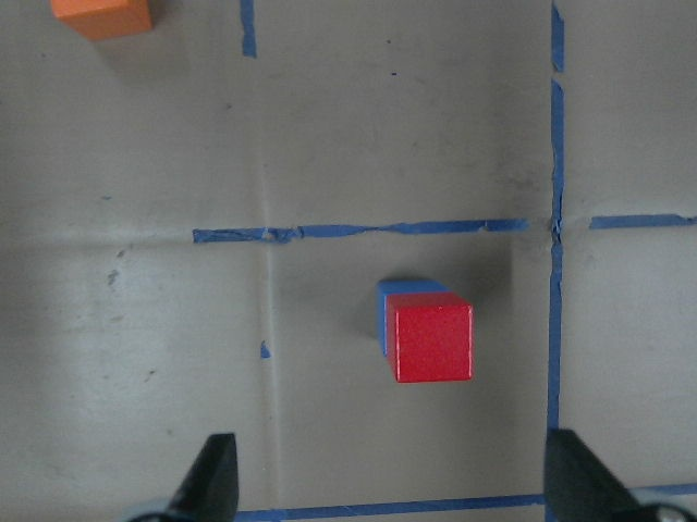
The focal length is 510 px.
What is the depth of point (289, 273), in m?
0.403
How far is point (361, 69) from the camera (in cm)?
38.5
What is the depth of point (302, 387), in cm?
41.6
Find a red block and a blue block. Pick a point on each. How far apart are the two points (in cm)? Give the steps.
Red block: pixel (429, 325), depth ≈ 31.1 cm
Blue block: pixel (422, 285), depth ≈ 38.8 cm
Difference in the image plane ≈ 2.2 cm
Depth difference = 38.8 - 31.1 = 7.7 cm
Total distance = sqrt(difference in the image plane^2 + depth difference^2) = sqrt(2.2^2 + 7.7^2) = 8.0 cm
